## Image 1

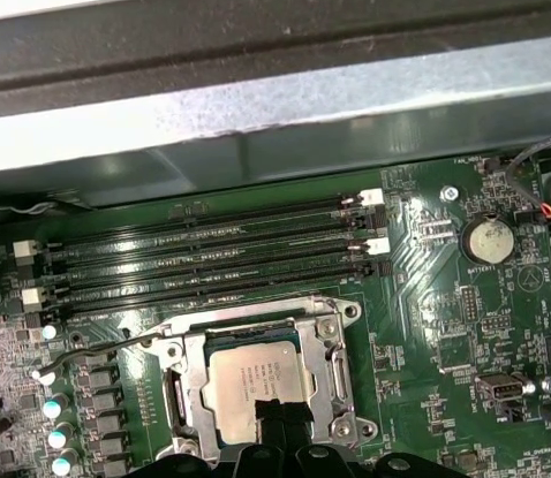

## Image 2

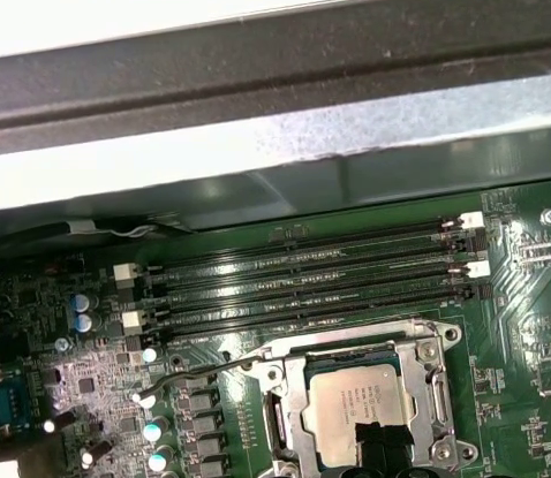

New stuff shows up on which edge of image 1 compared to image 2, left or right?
right
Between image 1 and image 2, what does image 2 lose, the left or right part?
right
